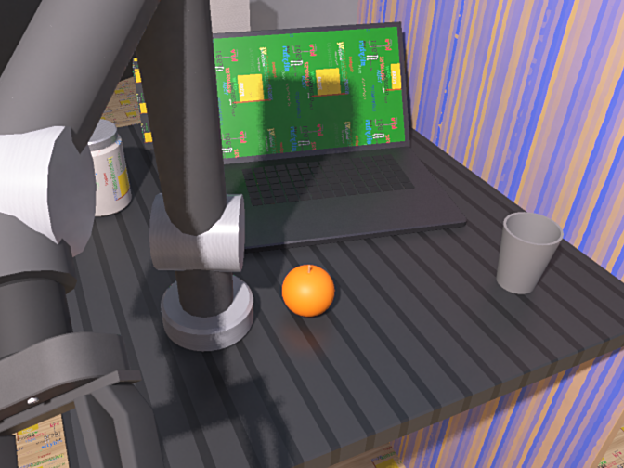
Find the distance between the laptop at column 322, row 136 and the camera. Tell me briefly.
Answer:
39.6 inches, roughly.
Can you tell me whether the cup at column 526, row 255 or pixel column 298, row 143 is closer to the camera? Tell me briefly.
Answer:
Should be the cup at column 526, row 255.
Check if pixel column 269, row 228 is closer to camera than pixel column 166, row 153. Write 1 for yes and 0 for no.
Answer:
0
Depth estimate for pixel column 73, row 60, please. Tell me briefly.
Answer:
I'd estimate 13.5 inches.
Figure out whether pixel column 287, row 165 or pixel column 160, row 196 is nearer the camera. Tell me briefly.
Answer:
Pixel column 160, row 196 is nearer the lens.
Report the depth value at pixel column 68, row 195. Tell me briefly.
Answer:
Somewhere near 13.6 inches.
